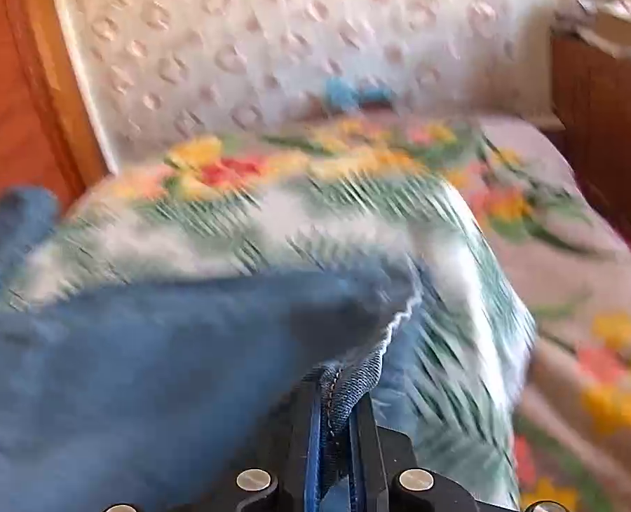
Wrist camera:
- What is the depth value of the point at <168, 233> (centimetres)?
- About 46.5 cm.
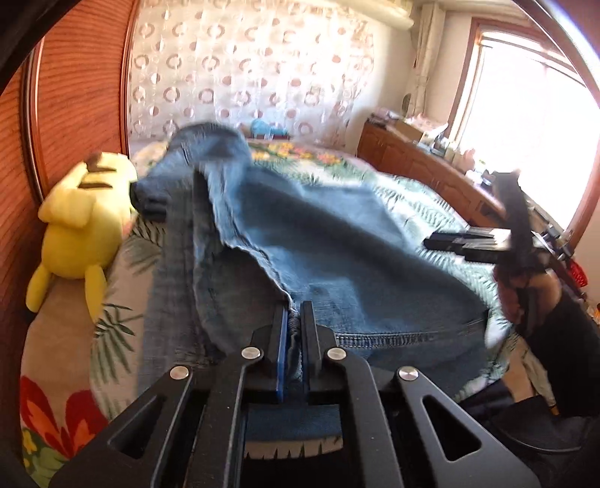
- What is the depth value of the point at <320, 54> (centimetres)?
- About 146.5 cm.
